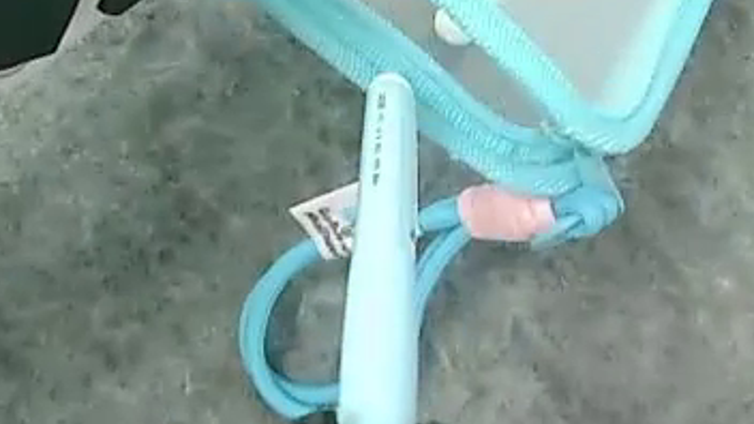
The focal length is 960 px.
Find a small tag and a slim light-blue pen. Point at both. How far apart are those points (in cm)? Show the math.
Small tag: at (335, 208), depth ≈ 26.0 cm
Slim light-blue pen: at (378, 369), depth ≈ 13.9 cm
Gap in the image plane ≈ 4.0 cm
Depth gap = 26.0 − 13.9 = 12.1 cm
Total distance = √(gap in the image plane² + depth gap²) = √(4.0² + 12.1²) = 12.7 cm
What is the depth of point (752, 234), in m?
0.314
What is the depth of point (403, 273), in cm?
15.7
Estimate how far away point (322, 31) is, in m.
0.220
